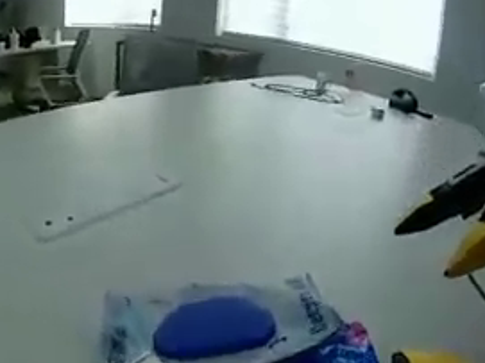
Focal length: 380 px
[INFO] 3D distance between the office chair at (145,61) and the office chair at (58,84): 101.8 cm
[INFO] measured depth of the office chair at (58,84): 285.7 cm
